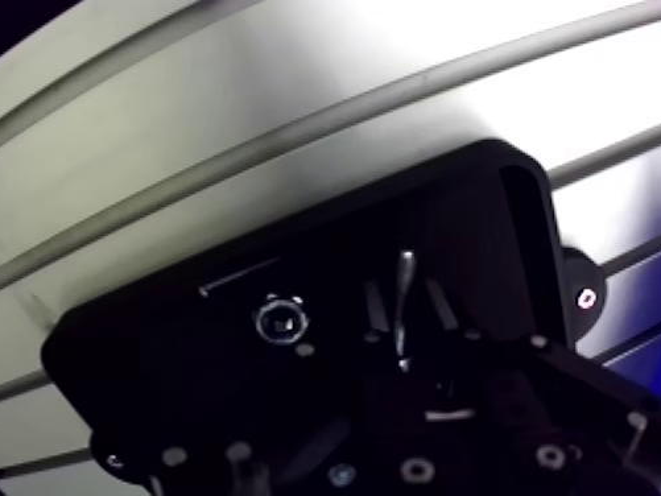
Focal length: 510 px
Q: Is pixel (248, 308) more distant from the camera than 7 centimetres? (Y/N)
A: Y.
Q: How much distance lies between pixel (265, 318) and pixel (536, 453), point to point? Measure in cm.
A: 11.3 centimetres.
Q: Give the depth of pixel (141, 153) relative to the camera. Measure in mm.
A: 163 millimetres.
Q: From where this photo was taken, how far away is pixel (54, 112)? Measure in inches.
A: 6.1 inches.
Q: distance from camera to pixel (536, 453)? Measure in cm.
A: 8.2 centimetres.
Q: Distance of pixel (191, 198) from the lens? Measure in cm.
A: 17.1 centimetres.
